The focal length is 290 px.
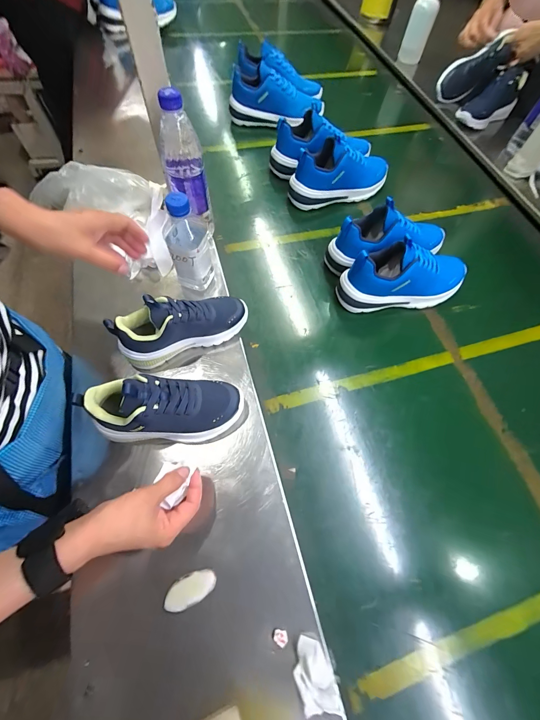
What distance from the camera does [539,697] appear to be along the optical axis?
0.34 m

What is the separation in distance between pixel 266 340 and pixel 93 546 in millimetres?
377

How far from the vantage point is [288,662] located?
0.32 m

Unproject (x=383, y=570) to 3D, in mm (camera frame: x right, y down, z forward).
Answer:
(151, 280, 388)

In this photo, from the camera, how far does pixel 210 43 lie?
101.2 cm

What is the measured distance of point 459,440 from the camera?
470mm

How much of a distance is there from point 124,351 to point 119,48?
1200mm

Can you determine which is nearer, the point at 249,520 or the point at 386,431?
the point at 249,520

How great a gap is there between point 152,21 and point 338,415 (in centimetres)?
57.2

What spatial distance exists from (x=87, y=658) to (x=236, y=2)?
2011mm

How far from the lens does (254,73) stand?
79.6 centimetres

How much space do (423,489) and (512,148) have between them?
37.94 inches

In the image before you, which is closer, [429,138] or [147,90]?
[147,90]

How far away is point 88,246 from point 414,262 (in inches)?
19.01

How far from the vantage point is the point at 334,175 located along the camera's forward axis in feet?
2.07

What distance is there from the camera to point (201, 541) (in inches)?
14.61

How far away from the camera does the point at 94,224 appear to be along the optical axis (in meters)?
0.34

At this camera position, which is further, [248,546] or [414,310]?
[414,310]

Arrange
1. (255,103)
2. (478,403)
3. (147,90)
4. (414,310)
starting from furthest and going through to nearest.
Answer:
(255,103), (414,310), (478,403), (147,90)

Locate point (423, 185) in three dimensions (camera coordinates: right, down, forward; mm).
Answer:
(513, -582, 976)

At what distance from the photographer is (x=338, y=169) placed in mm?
626

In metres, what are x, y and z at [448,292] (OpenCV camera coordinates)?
(0.349, -0.132, 0.570)

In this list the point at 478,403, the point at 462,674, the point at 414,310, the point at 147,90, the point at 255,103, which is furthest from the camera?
the point at 255,103
